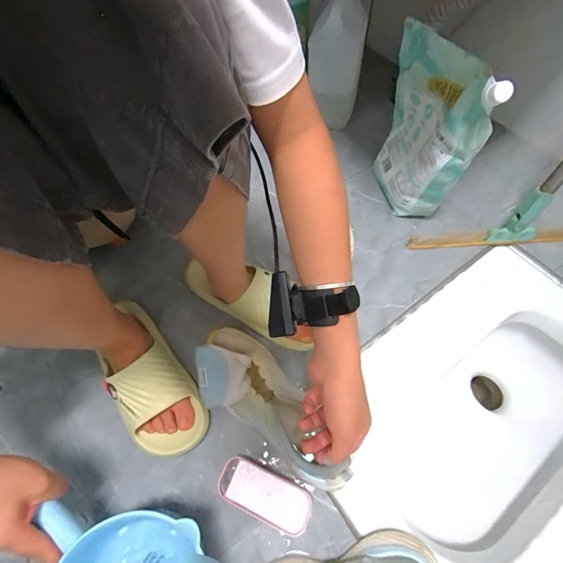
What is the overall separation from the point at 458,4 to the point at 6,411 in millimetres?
1133

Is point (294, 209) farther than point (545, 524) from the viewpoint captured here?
No

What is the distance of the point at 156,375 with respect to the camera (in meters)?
0.434

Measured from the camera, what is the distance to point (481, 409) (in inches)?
23.99

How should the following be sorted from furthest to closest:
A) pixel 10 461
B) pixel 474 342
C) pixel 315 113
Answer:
1. pixel 474 342
2. pixel 10 461
3. pixel 315 113

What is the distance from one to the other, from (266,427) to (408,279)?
0.357m

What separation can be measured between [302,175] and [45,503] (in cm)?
43.3

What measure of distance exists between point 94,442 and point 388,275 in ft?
1.827

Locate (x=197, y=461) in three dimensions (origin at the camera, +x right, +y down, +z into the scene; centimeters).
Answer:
(-12.1, 26.0, 43.3)

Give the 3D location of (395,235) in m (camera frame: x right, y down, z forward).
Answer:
(0.230, -0.092, 0.603)

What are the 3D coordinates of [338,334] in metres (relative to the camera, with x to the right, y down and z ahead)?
(0.054, 0.051, 0.285)

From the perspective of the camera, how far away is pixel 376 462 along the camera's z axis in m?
0.623

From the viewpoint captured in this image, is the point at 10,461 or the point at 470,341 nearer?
the point at 10,461

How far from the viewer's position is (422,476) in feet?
1.967

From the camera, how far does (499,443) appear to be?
0.582 metres

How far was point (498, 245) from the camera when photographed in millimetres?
574

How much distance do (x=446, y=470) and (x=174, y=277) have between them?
2.158ft

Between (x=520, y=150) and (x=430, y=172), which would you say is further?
(x=520, y=150)

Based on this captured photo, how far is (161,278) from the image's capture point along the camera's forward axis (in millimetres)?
566

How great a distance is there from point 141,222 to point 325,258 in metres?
0.425

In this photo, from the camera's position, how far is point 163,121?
16.8cm

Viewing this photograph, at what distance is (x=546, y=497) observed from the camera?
41.7cm

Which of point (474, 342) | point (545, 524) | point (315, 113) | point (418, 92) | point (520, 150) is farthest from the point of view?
point (520, 150)
